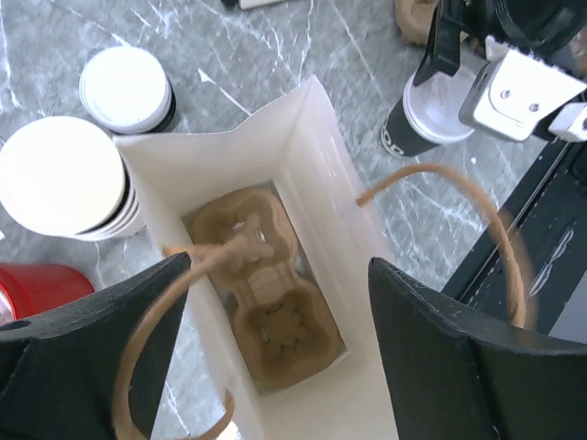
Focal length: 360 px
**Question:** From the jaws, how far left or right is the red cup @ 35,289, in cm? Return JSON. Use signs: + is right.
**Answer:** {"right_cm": -20.7}

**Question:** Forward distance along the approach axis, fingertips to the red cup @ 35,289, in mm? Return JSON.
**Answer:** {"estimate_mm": 60}

